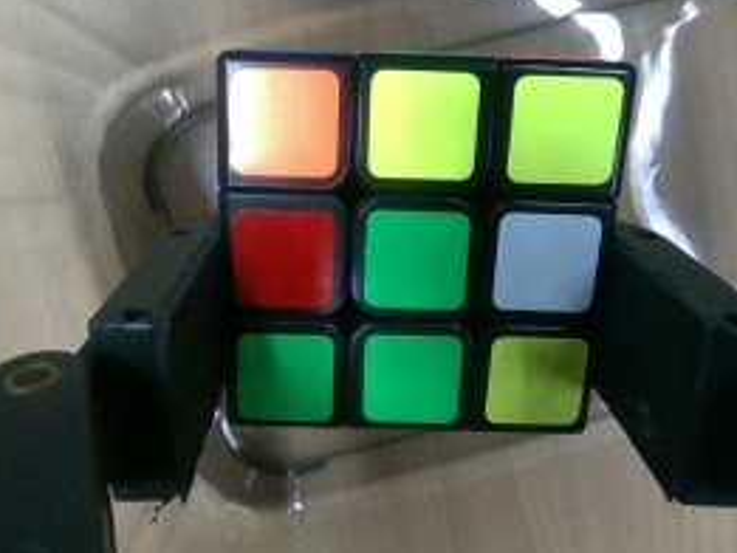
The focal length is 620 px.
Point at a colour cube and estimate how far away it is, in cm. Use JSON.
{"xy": [422, 167], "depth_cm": 9.1}
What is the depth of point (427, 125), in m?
0.090
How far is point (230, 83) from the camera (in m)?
0.089
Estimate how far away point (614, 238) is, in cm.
9.4
